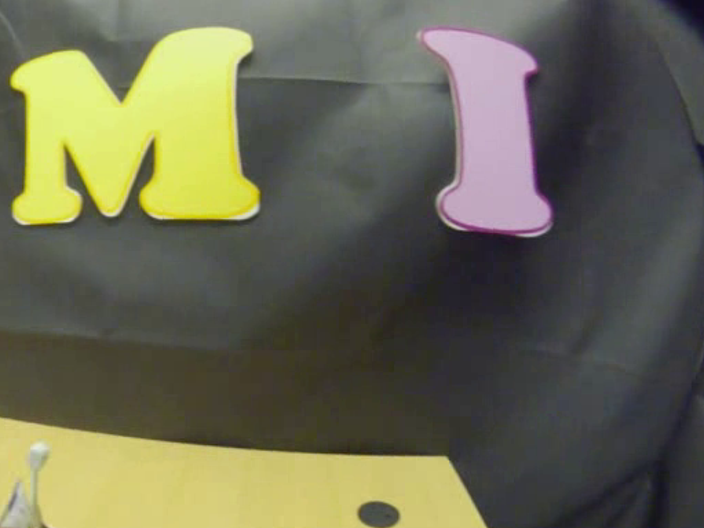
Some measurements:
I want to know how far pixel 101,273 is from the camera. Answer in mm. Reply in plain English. It's roughly 504 millimeters from the lens.
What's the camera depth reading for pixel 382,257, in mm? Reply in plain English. Estimated at 538 millimeters.
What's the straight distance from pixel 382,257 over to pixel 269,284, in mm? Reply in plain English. Close to 143 millimeters.
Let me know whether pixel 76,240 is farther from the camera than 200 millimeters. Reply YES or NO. YES
